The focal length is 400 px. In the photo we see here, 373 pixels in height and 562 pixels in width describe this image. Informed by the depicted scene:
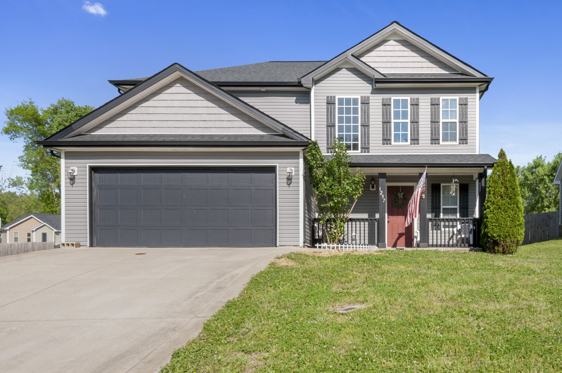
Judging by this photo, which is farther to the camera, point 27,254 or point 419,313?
point 27,254

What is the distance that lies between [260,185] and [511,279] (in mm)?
6710

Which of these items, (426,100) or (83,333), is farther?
(426,100)

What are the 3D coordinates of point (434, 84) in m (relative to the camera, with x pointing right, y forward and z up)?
(5.12, 13.27, 3.40)

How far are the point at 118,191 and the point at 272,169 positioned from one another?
4511 millimetres

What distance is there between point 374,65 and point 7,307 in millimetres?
12509

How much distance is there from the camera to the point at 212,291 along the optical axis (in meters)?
6.38

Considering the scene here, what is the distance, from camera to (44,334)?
4.79 m

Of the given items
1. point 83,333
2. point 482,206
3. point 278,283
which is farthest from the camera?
point 482,206

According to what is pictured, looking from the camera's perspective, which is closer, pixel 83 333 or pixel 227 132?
pixel 83 333

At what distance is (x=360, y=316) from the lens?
4.98 m

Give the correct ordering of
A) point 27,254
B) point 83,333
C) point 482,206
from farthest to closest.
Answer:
point 482,206 > point 27,254 > point 83,333

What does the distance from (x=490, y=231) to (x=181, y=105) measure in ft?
31.6

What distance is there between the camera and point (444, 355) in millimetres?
3885

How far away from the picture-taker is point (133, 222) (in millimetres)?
11469

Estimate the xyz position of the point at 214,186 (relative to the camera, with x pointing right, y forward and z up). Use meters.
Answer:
(-1.91, 11.50, 0.00)

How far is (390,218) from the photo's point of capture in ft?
45.7

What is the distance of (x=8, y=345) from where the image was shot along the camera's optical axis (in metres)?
4.48

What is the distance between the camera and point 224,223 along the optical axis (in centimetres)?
1141

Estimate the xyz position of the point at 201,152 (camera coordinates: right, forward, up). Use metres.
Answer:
(-2.27, 11.45, 0.97)

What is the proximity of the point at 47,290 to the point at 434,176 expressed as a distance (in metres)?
11.7

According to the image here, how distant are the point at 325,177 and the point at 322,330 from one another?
731 cm

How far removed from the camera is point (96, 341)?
450 cm
